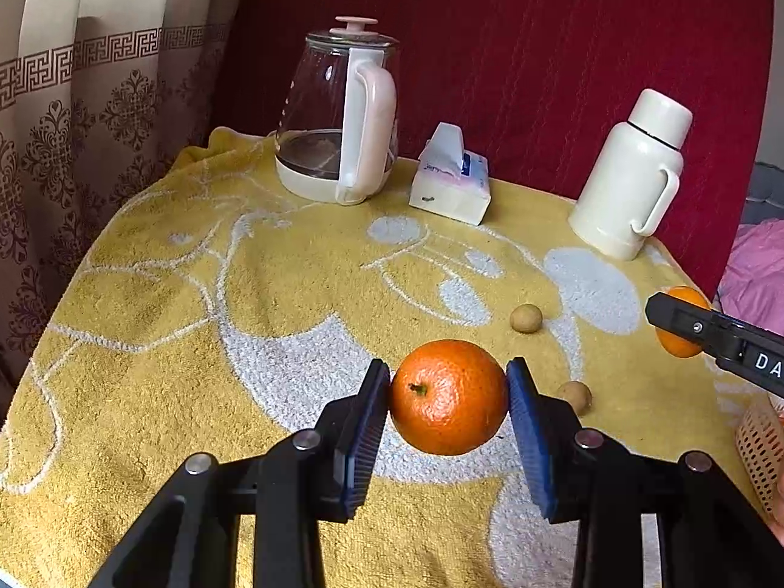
[request] What does the orange at (449, 396) measure across? Tell me briefly.
[reply] I'd say 36 millimetres.
[request] Distance between the yellow towel at (230, 303) and the orange at (449, 396) please
Tell me briefly.
[reply] Somewhere around 215 millimetres.
